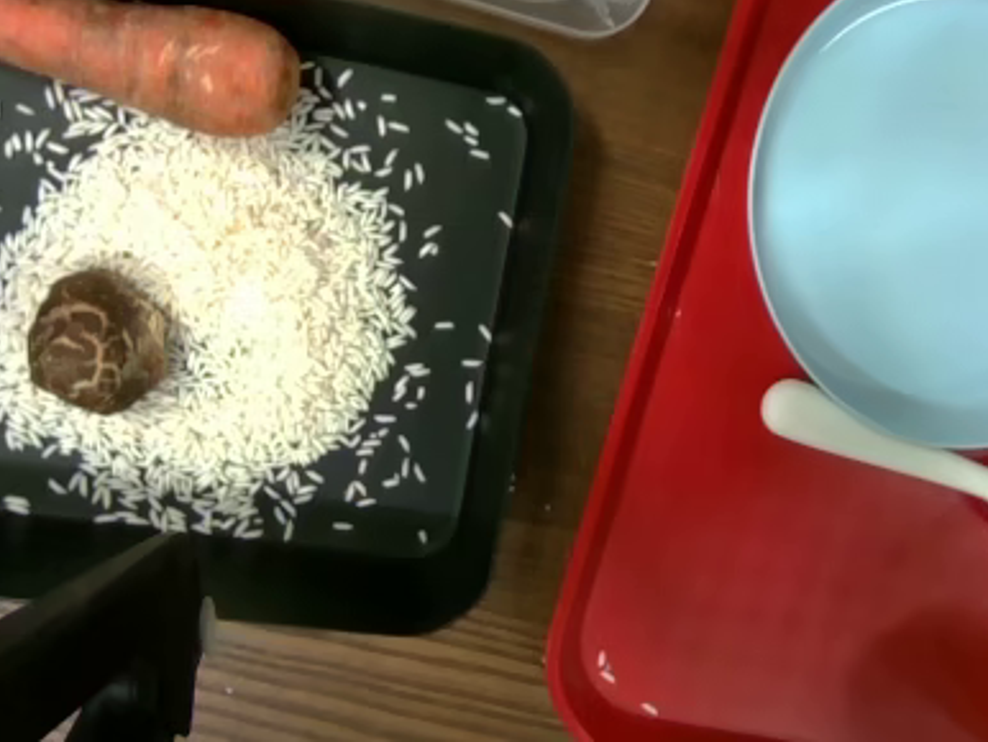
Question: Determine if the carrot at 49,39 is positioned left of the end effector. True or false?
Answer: True.

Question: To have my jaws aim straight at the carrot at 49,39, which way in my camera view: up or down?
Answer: Up.

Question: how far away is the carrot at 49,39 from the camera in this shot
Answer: Approximately 23.6 centimeters.

